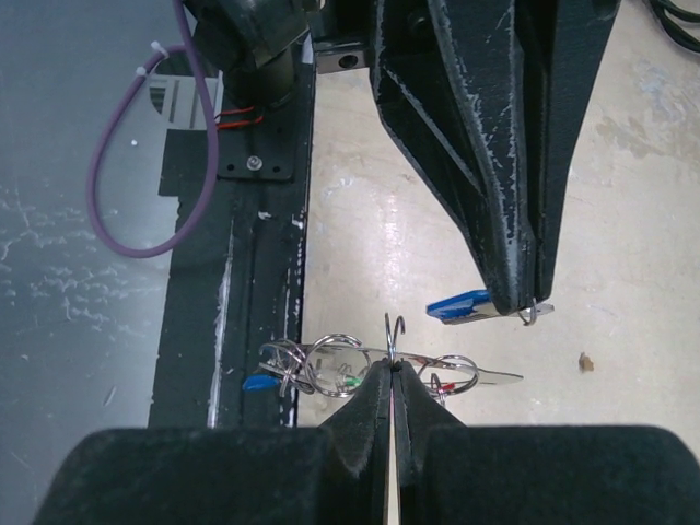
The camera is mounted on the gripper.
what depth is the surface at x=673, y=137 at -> About 45.9 centimeters from the camera.
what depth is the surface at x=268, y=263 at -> Roughly 42.0 centimeters from the viewpoint.
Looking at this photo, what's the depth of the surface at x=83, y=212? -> The camera is 42.9 centimeters from the surface at x=83, y=212.
